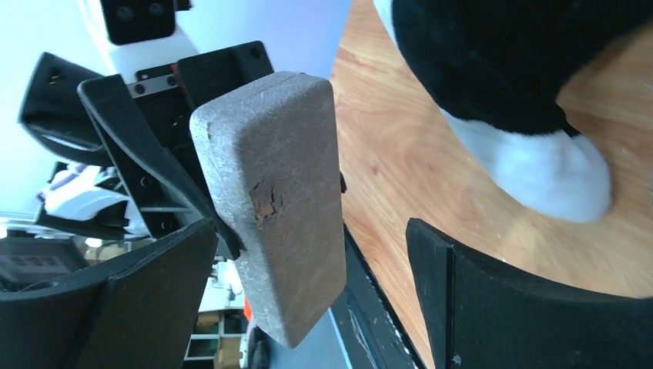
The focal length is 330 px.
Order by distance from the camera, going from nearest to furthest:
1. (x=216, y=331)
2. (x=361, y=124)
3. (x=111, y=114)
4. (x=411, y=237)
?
(x=411, y=237), (x=111, y=114), (x=361, y=124), (x=216, y=331)

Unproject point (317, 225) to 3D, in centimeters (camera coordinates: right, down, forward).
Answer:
(-0.3, 2.4, 18.5)

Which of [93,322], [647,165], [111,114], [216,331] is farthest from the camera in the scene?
[216,331]

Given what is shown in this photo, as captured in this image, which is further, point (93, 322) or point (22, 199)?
point (22, 199)

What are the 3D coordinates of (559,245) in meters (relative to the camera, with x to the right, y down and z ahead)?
(0.167, 0.045, 0.233)

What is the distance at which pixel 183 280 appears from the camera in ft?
0.376

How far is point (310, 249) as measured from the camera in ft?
0.614

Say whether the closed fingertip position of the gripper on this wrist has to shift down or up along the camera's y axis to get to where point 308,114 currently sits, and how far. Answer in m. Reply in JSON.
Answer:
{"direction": "up", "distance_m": 0.051}

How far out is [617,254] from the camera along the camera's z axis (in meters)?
0.201

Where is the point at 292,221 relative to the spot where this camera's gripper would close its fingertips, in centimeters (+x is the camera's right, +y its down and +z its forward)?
(-1.0, 0.0, 1.6)

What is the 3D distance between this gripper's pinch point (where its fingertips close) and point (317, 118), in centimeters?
5.1

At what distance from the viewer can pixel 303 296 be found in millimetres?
195

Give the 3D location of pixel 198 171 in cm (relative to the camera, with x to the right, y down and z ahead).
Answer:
(-8.3, -0.7, 21.9)

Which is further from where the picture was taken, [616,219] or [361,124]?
[361,124]

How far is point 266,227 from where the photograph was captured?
0.152 m

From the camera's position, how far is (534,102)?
0.191 m

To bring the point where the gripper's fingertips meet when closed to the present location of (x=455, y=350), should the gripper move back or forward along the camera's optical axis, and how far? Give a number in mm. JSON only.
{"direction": "back", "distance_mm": 54}

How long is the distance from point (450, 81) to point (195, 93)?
0.159 m

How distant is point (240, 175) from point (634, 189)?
0.231 metres

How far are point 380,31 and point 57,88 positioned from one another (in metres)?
0.470

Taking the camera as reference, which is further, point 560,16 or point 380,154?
point 380,154

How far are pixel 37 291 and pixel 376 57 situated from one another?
0.561 meters

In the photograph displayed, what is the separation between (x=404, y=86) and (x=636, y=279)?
33.5 cm

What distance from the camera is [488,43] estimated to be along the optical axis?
17.7 centimetres

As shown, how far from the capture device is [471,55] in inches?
7.05

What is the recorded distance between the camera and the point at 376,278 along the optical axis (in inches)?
17.84

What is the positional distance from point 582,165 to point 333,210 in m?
0.151
